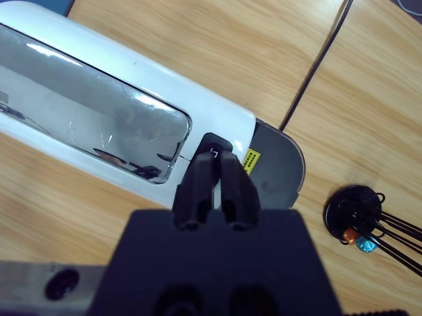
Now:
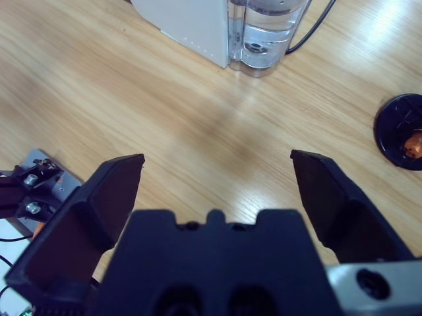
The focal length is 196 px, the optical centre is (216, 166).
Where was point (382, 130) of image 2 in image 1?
[329, 217]
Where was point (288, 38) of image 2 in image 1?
hidden
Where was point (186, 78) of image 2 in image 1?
hidden
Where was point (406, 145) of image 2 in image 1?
[344, 236]
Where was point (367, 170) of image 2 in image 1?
[318, 243]
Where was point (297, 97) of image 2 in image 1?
hidden
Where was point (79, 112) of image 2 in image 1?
[79, 229]
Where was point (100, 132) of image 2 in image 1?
[104, 243]
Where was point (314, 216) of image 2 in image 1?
on the gripper
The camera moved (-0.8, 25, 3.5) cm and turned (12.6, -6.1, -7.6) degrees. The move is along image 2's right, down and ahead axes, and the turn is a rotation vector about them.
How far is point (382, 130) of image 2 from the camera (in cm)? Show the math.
Match in image 1: (329, 217)
Lens distortion: small
With the camera's turn undone = (329, 217) rotated by (-12.6, 6.1, 7.6) degrees = (360, 292)
Disparity in y = 292 - 130 = 162 px
Pixels from centre = 292 - 166 = 126 px
Depth = (focal length * move down - pixels from centre * move ahead) / disparity = (196 * 25 - 126 * 3.5) / 162 = (4900 - 441) / 162 = 4459 / 162 = 27.5 cm
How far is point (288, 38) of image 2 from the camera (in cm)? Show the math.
Match in image 1: hidden, so can't triangulate
Depth ≈ 23.5 cm
